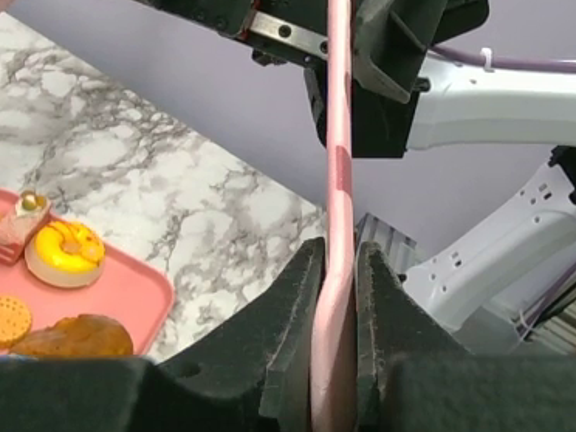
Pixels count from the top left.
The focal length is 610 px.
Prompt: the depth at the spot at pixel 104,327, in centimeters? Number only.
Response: 57.3

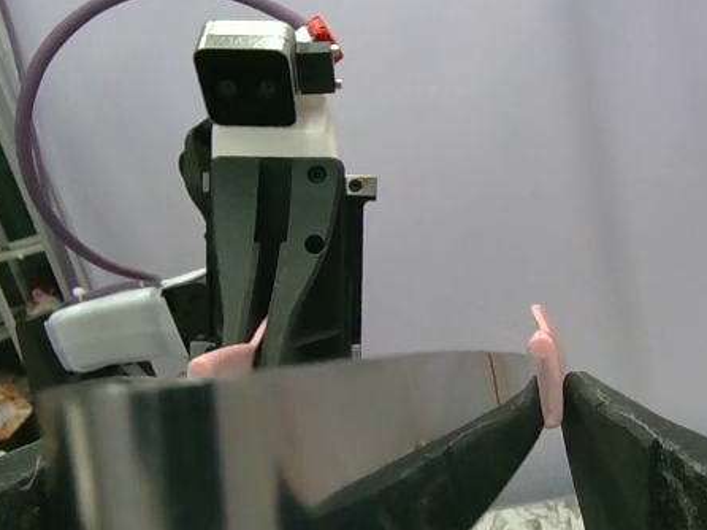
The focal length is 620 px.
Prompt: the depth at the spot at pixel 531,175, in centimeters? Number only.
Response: 69.2

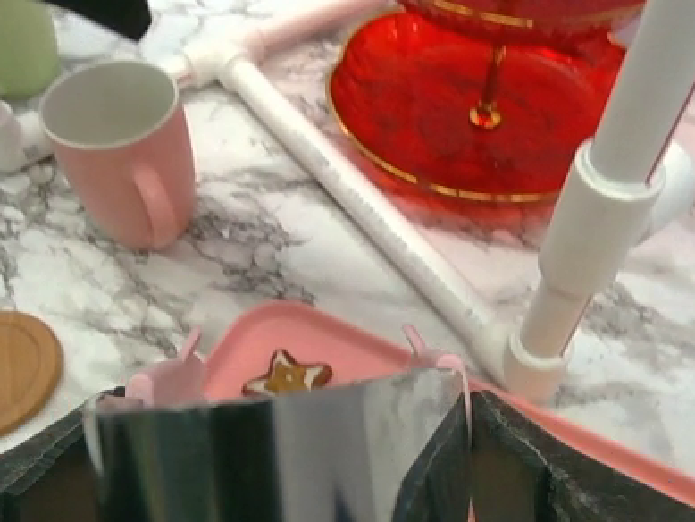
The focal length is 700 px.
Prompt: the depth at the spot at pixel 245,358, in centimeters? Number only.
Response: 41.4

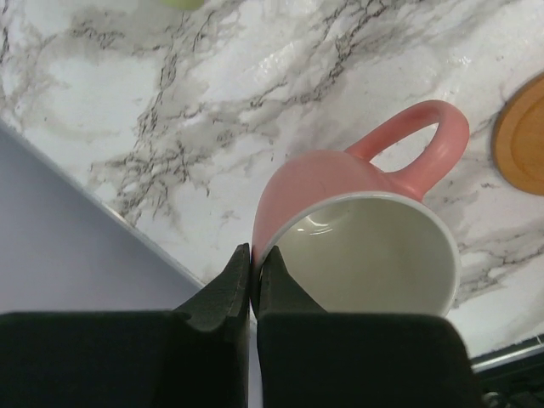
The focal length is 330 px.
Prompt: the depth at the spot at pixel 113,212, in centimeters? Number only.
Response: 32.6

